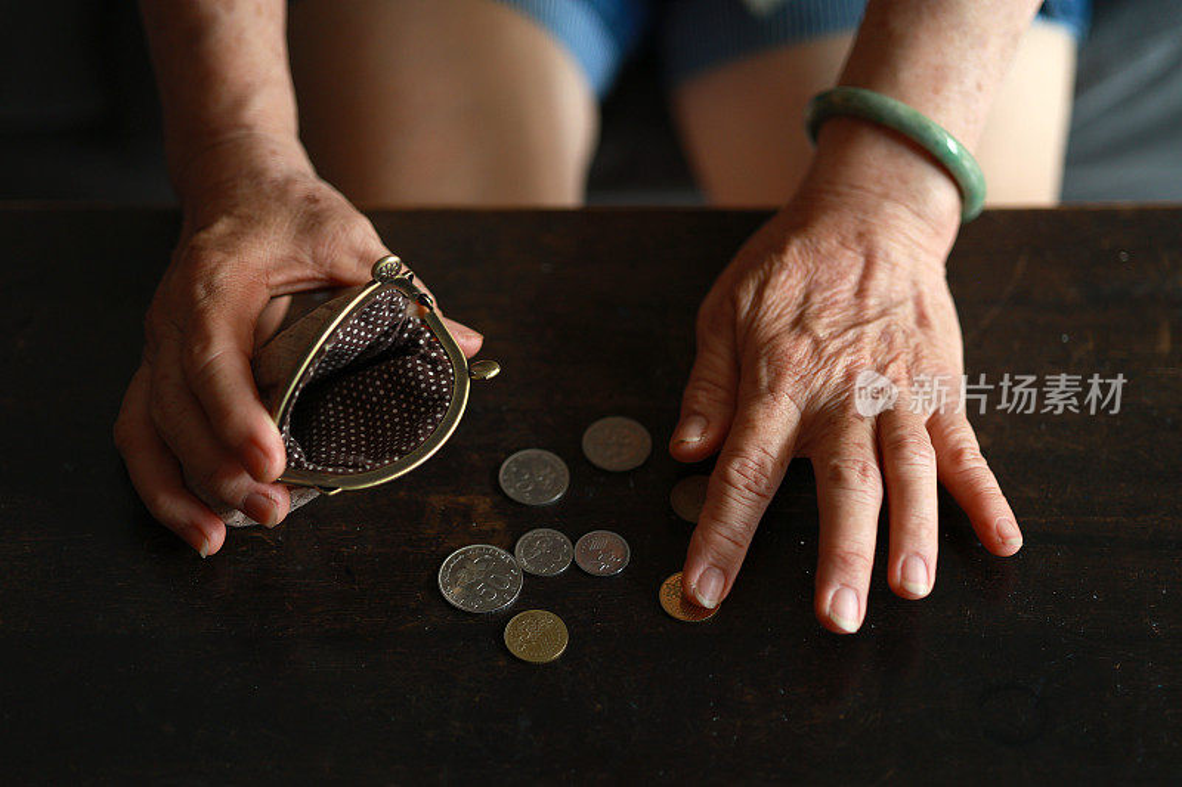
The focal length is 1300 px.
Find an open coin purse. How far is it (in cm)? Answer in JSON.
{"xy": [364, 386], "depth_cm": 41.7}
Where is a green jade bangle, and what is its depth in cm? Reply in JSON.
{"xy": [909, 130], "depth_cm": 48.5}
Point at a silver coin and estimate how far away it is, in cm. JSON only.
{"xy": [480, 579], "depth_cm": 41.5}
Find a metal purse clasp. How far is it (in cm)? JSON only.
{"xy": [460, 390], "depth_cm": 41.1}
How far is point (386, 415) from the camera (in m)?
0.414
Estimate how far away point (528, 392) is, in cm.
47.0
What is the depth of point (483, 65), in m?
0.593
